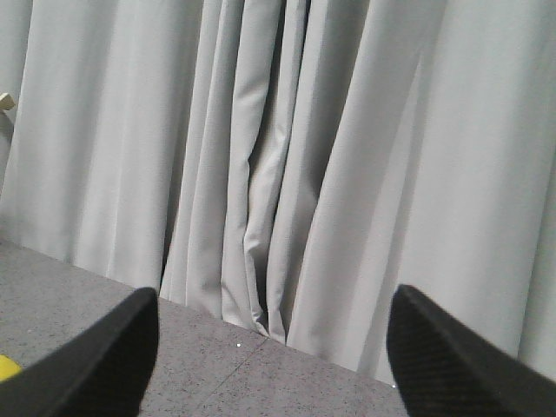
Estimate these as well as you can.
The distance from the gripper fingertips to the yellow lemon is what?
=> 0.334 metres
